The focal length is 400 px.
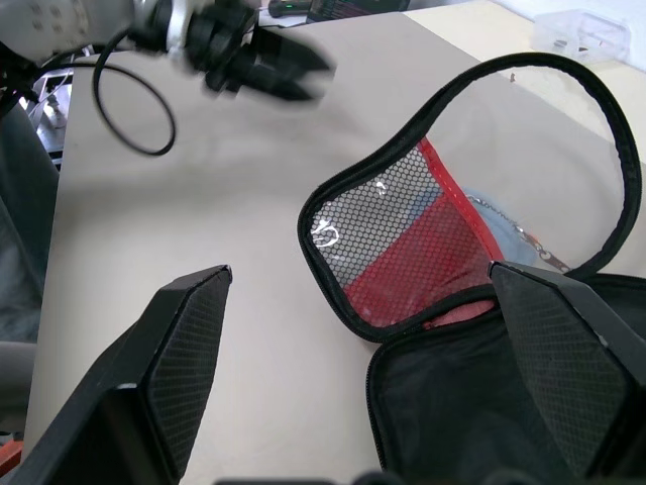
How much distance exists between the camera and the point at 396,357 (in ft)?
0.822

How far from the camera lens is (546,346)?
79mm

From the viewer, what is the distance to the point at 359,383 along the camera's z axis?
0.252 m

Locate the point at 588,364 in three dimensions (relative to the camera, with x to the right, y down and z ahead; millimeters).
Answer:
(46, 21, 66)

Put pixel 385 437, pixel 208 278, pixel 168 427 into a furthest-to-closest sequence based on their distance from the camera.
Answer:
pixel 385 437
pixel 208 278
pixel 168 427

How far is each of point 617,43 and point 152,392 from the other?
76.0 centimetres

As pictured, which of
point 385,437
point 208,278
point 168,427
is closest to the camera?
point 168,427

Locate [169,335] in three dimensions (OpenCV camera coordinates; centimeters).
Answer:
(-2.5, 1.6, 6.7)

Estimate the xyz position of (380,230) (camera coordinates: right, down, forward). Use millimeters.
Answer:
(45, -8, 278)

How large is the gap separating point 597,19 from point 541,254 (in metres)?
0.521

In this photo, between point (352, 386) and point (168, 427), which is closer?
point (168, 427)

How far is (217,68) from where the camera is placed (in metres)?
0.304

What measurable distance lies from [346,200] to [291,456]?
0.165 metres

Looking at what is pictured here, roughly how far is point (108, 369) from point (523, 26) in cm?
86.2

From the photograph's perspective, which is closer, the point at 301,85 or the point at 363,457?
the point at 363,457

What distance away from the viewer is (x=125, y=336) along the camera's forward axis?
0.067 meters

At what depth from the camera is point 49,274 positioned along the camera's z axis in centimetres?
31.5

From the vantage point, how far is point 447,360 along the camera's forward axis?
0.830 ft

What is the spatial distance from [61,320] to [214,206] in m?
0.151

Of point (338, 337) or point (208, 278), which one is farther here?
point (338, 337)

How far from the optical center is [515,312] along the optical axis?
9.4 centimetres

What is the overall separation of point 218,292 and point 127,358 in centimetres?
3.4

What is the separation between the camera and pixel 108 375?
60mm
